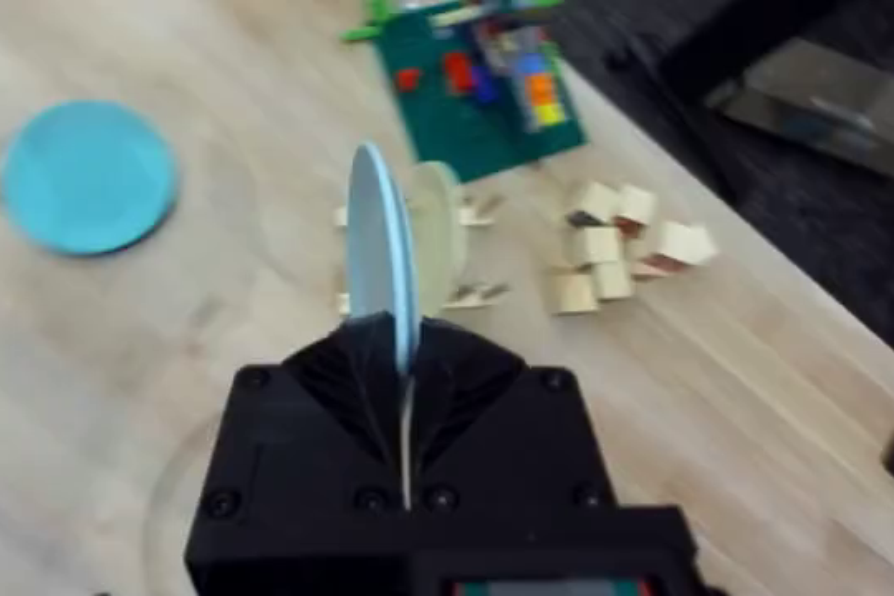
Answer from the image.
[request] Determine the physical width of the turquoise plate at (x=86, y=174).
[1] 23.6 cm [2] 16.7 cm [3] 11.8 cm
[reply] [3]
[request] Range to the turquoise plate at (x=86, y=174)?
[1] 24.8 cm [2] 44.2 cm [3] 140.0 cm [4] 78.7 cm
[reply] [2]
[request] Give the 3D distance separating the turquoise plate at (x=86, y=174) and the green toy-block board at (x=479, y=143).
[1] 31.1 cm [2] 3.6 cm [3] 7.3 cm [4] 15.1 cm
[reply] [1]
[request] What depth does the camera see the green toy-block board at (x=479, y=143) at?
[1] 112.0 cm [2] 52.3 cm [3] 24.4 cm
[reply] [2]
